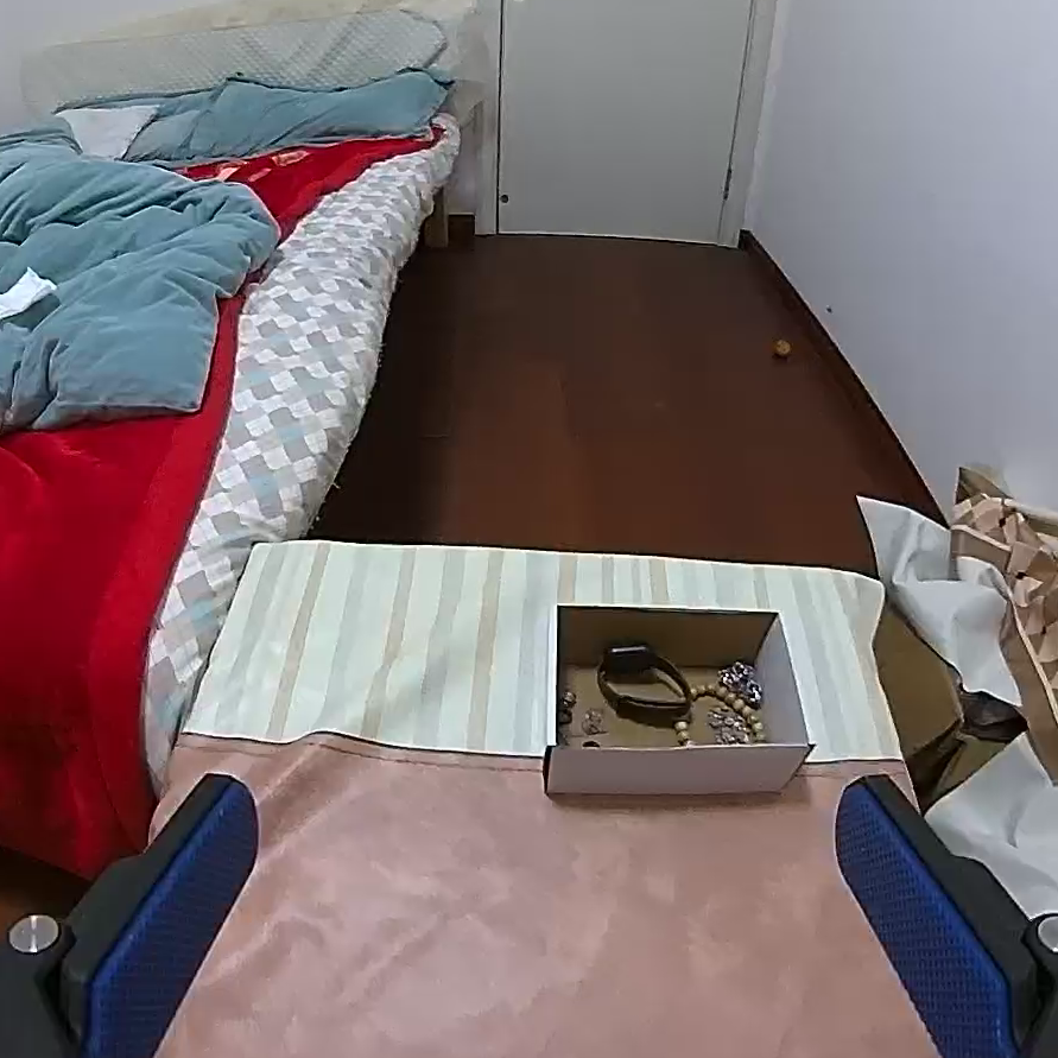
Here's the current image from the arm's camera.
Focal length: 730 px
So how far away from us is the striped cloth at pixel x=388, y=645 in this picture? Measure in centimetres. It's 59 cm away.
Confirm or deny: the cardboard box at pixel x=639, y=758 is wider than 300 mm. No
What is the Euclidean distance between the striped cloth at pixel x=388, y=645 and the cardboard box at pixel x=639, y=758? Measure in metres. Somewhere around 0.23 m.
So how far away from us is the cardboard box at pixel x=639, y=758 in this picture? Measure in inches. Close to 18 in.
